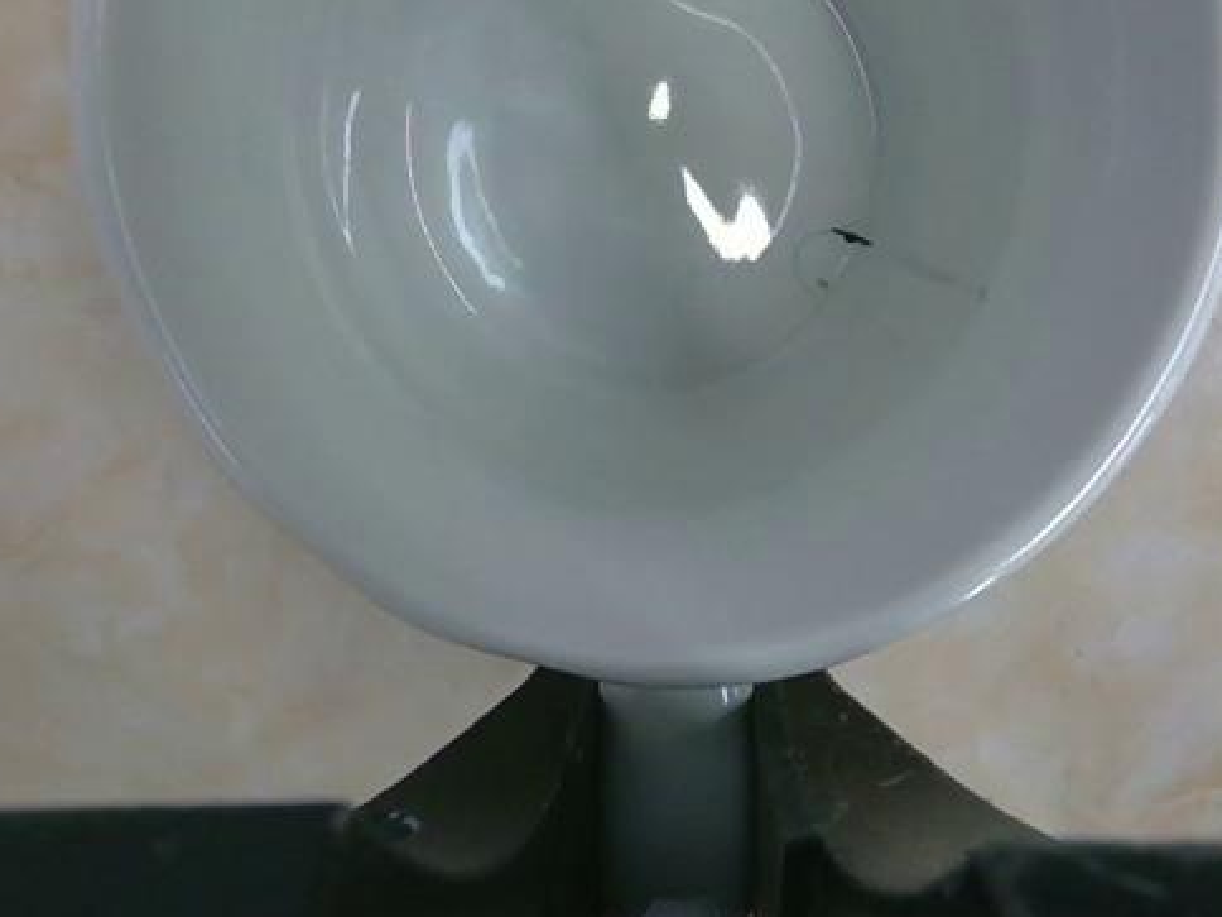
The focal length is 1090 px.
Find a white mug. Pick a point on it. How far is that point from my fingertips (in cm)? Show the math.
Where the fingertips would meet: at (684, 622), depth ≈ 14.9 cm
White mug: at (662, 195), depth ≈ 14.6 cm
Forward = object depth − fingertip depth = 14.6 − 14.9 = -0.3 cm
Right of the fingertips ≈ -0.3 cm
Down from the fingertips ≈ -5.7 cm
Distance = √(forward² + right² + down²) = √((-0.3)² + (-0.3)² + (-5.7)²) = 5.7 cm
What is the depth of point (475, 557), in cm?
8.9
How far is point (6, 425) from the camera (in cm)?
18.1
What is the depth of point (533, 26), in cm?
14.2
